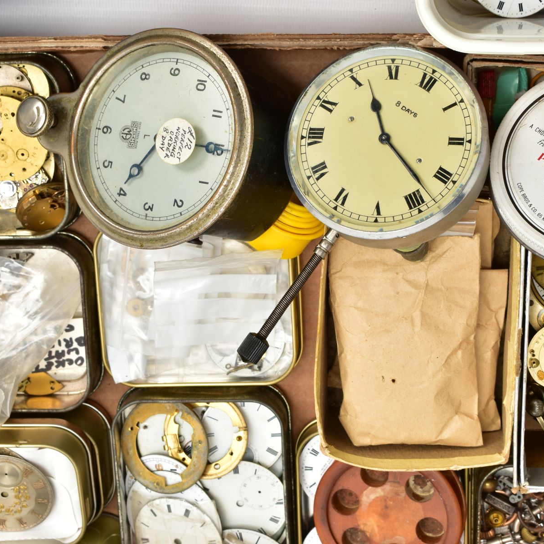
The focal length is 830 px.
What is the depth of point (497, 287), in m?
0.42
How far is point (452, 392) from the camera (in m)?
0.41
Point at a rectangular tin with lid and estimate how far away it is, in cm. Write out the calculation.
Location: (225, 383)
Edges: (99, 326), (302, 346)
Size in pixels = √((302 − 99)² + (346 − 326)²) = 204 px
Physical size ≈ 11.5 cm
Distance from the camera = focal length × physical size / size in pixels = 830 × 11.5 / 204 = 46.8 cm
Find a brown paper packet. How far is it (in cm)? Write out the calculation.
Location: (407, 343)
Edges: (399, 255), (415, 443)
Size in pixels = √((415 − 399)² + (443 − 255)²) = 189 px
Physical size ≈ 9.4 cm
Distance from the camera = focal length × physical size / size in pixels = 830 × 9.4 / 189 = 41.3 cm
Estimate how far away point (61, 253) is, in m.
0.48
